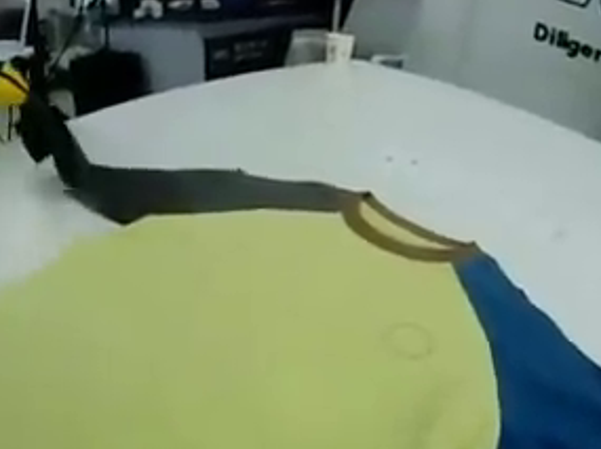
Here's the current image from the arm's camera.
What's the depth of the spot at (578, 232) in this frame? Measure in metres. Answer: It's about 0.453m away.
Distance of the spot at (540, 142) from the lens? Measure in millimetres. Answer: 734mm.
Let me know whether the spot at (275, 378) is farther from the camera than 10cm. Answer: yes
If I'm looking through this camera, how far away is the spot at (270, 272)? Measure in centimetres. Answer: Approximately 34.3cm.
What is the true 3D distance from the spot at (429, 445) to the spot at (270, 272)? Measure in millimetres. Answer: Somewhere around 177mm.
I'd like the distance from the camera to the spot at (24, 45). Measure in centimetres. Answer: It's about 62.7cm away.
